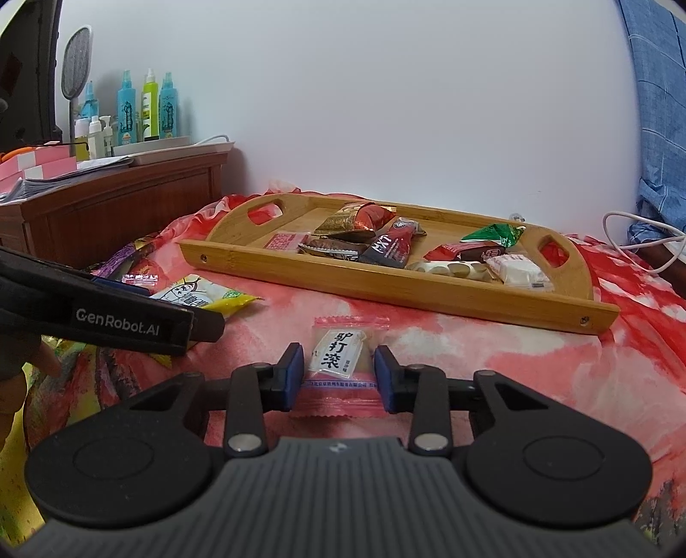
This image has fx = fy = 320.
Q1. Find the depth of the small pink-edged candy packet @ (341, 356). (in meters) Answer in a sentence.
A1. The depth of the small pink-edged candy packet @ (341, 356) is 0.135 metres.

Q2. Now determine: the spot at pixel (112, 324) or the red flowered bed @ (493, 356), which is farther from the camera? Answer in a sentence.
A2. Of the spot at pixel (112, 324) and the red flowered bed @ (493, 356), the more distant from the viewpoint is the red flowered bed @ (493, 356).

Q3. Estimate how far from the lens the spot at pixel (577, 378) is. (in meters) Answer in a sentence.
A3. The spot at pixel (577, 378) has a depth from the camera of 0.145 metres.

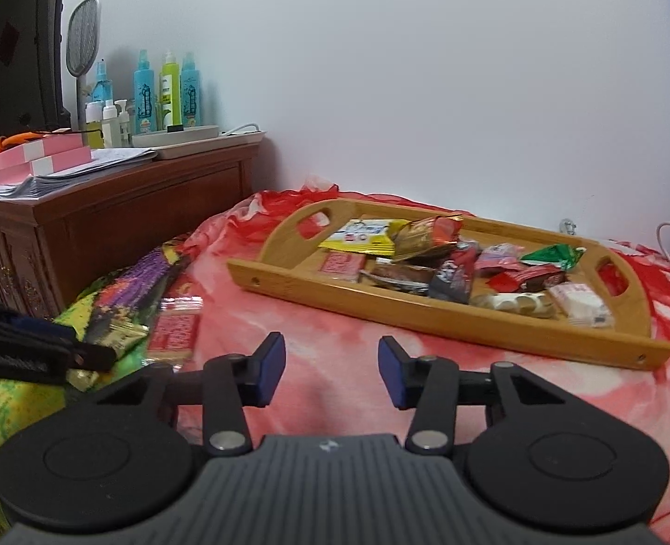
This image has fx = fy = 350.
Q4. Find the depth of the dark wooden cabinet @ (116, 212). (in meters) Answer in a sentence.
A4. The depth of the dark wooden cabinet @ (116, 212) is 0.372 metres.

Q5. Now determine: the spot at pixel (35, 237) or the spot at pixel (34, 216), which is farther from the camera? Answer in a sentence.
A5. Of the spot at pixel (35, 237) and the spot at pixel (34, 216), the more distant from the viewpoint is the spot at pixel (35, 237).

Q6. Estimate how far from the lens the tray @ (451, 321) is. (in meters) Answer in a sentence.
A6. The tray @ (451, 321) has a depth from the camera of 0.225 metres.

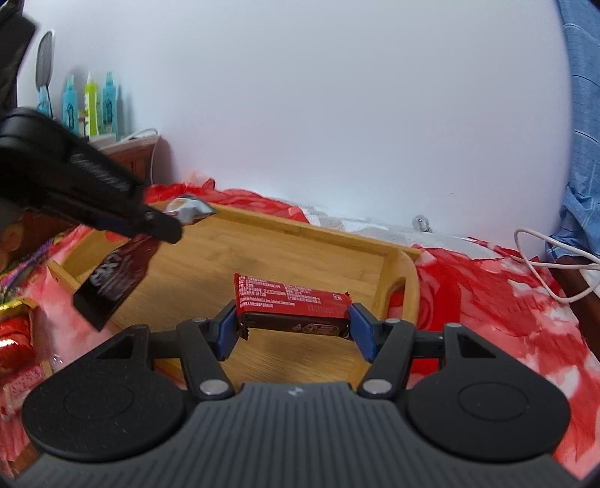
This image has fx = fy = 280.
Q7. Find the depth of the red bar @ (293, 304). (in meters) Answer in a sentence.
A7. The depth of the red bar @ (293, 304) is 0.130 metres.

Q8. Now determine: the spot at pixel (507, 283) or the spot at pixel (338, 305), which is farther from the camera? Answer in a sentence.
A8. Of the spot at pixel (507, 283) and the spot at pixel (338, 305), the more distant from the viewpoint is the spot at pixel (507, 283).

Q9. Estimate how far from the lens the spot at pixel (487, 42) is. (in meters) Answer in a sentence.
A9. The spot at pixel (487, 42) has a depth from the camera of 0.320 metres.

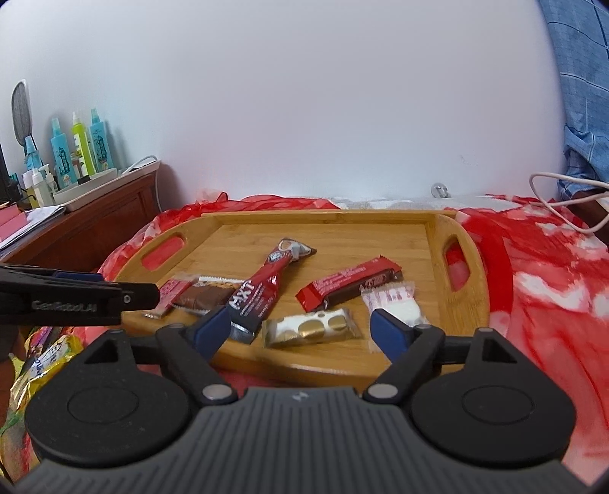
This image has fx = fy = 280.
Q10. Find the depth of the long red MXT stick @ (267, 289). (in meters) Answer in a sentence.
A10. The depth of the long red MXT stick @ (267, 289) is 0.238 metres.

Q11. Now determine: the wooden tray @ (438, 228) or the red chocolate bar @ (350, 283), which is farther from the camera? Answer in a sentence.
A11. Of the wooden tray @ (438, 228) and the red chocolate bar @ (350, 283), the more distant from the viewpoint is the wooden tray.

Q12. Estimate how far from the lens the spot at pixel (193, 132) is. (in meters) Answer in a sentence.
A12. The spot at pixel (193, 132) has a depth from the camera of 0.593 metres.

